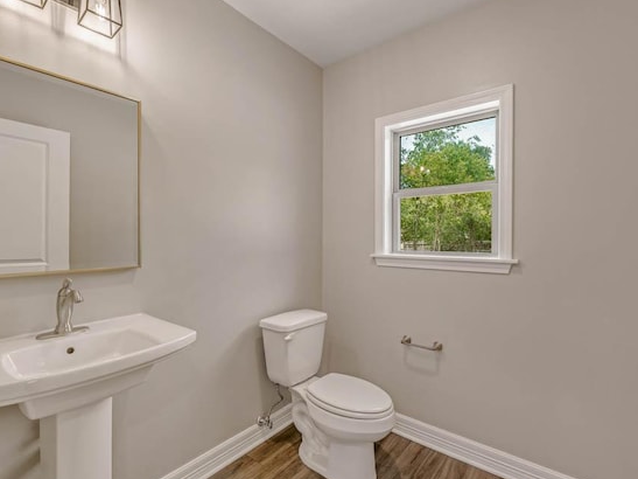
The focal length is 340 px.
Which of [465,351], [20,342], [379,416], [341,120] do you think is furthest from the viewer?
[341,120]

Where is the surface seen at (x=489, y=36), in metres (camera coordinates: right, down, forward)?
(0.93, -1.11, 1.90)

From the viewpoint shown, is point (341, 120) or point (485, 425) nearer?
point (485, 425)

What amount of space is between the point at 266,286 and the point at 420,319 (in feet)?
3.24

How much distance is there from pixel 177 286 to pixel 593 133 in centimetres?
210

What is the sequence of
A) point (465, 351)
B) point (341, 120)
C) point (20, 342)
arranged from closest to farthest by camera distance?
point (20, 342) → point (465, 351) → point (341, 120)

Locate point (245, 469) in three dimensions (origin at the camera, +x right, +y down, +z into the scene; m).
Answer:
(-0.40, 1.25, 1.85)

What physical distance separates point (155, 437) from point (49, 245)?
0.99 meters

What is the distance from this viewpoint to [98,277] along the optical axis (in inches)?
54.6

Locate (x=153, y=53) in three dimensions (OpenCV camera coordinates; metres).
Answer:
(-0.78, -0.87, 1.57)

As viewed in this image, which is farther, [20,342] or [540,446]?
[540,446]

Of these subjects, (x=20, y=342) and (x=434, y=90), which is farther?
(x=434, y=90)

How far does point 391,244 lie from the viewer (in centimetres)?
239

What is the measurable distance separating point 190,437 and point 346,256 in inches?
57.2

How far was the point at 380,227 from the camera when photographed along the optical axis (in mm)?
2327

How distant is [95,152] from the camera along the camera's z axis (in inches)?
54.1

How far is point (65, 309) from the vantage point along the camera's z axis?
1.21 metres

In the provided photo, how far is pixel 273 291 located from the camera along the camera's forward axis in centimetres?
221

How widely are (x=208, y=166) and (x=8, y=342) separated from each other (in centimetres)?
110

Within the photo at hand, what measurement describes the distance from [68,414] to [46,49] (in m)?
1.29

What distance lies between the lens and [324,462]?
184 cm

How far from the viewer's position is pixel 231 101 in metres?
1.93

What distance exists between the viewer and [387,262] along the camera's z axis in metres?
2.29
